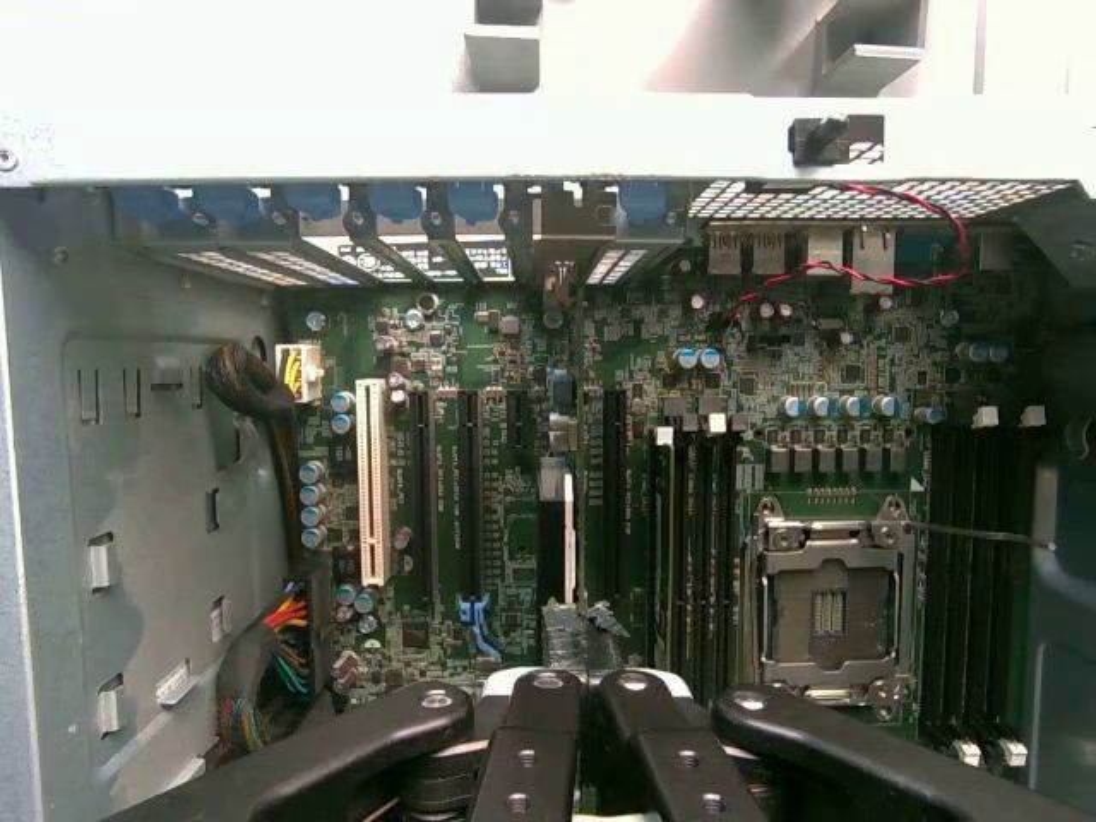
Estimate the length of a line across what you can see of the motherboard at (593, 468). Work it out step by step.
Real span ~ 31.3 cm
Endpoints: (298, 446), (1014, 500)
Span in the image = sqrt((1014 - 298)**2 + (500 - 446)**2) = 718 px
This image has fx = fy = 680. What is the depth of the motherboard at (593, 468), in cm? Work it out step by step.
Distance from the camera = focal length * real span / span in the image = 680 * 31.3 / 718 = 29.6 cm
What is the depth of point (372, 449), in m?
0.276
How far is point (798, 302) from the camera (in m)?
0.285
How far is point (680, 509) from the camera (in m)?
0.290
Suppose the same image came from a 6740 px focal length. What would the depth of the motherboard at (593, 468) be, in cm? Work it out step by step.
Distance from the camera = focal length * real span / span in the image = 6740 * 31.3 / 718 = 293.8 cm
